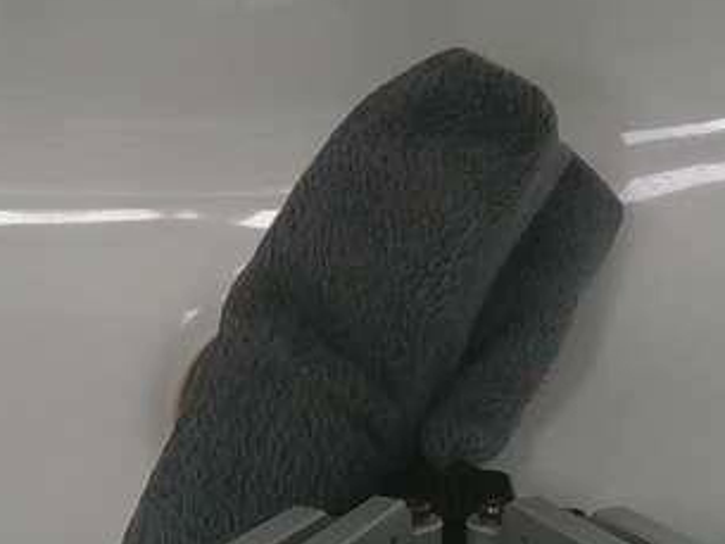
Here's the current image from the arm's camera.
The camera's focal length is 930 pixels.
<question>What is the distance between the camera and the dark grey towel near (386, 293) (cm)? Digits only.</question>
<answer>19.0</answer>
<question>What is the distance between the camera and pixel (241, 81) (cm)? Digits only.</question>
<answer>24.0</answer>
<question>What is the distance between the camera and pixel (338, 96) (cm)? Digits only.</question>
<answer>23.8</answer>
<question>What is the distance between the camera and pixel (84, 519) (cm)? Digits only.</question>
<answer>25.6</answer>
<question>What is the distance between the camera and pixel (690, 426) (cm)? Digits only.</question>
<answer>22.2</answer>
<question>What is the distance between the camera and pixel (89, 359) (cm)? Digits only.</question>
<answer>26.6</answer>
